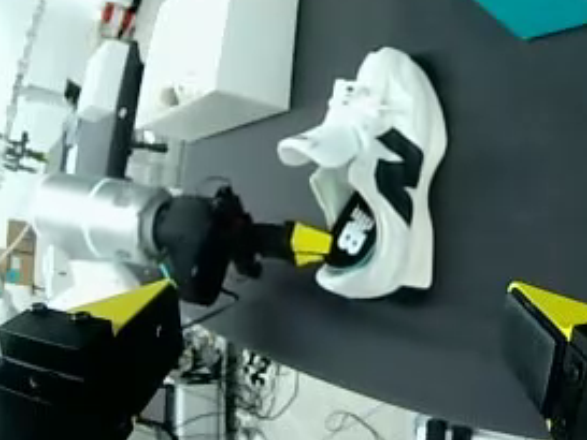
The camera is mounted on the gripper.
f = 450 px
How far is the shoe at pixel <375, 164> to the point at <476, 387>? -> 26.0 cm
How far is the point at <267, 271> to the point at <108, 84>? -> 143.6 cm
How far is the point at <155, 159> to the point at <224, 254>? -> 187.7 cm
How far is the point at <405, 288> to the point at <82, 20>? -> 512.2 cm
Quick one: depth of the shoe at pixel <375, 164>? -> 45.1 cm
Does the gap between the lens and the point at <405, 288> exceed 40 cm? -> yes
